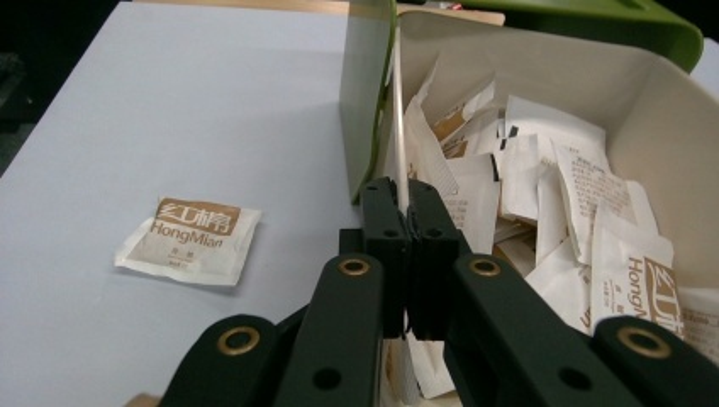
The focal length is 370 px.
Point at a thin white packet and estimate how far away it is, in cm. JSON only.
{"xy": [189, 245], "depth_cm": 19.6}
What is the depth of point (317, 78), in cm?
33.1
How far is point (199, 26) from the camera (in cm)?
36.7
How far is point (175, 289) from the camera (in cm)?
18.7
